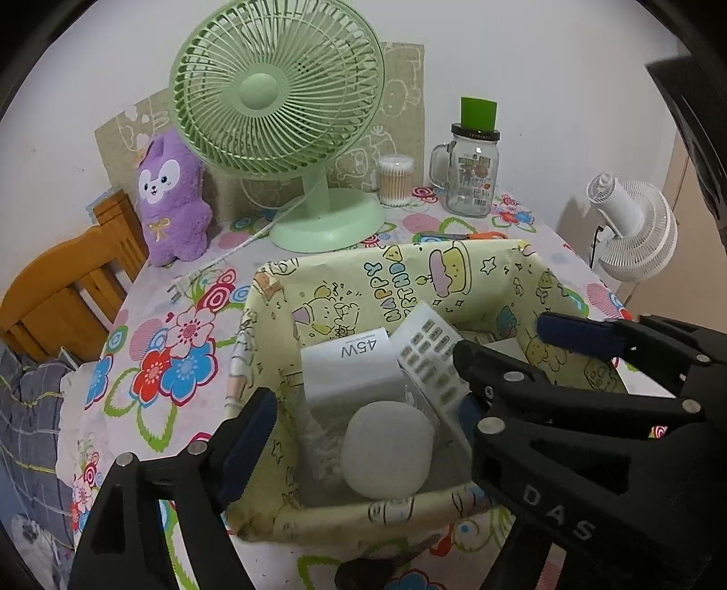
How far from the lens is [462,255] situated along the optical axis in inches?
7.23

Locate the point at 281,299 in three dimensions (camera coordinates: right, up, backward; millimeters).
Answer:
(-58, 12, -185)

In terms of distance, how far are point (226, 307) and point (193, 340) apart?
0.054 meters

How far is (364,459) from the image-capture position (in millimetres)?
122

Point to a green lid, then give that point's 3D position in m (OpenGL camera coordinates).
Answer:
[479, 115], at (0.153, 0.275, -0.285)

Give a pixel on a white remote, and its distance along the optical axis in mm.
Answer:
[432, 359], 180 mm

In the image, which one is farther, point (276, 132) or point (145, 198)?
point (145, 198)

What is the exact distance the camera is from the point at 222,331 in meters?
0.272

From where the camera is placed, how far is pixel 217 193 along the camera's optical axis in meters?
0.414

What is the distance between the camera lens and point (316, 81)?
0.561 ft

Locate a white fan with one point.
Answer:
(636, 236)

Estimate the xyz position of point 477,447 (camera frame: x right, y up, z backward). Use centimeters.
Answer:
(2.8, -3.3, -6.2)

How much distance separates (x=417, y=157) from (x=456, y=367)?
0.465 meters

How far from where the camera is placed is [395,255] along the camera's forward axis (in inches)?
7.09

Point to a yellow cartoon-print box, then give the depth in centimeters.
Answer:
(409,277), 19.2 centimeters

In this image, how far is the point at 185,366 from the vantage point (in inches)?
9.56

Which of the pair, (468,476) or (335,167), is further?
(335,167)

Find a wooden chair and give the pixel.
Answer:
(59, 291)

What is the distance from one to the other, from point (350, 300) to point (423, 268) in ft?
0.183

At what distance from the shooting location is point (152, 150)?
28.7 centimetres

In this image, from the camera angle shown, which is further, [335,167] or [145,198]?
[335,167]

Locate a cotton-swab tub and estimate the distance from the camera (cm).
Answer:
[395,182], 40.2 cm

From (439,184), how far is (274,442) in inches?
19.52
